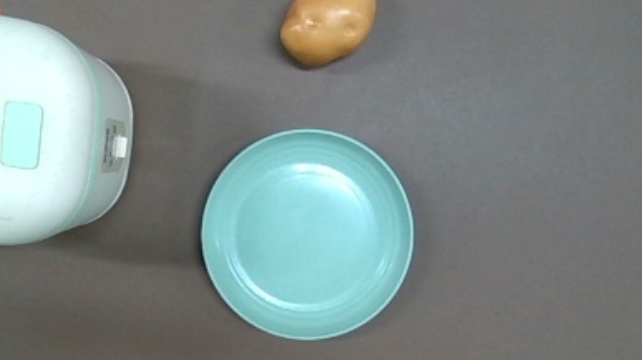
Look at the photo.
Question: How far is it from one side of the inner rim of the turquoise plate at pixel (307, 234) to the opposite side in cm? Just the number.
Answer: 18

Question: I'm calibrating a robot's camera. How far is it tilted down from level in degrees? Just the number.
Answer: 88

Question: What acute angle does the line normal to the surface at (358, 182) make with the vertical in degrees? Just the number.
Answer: 16

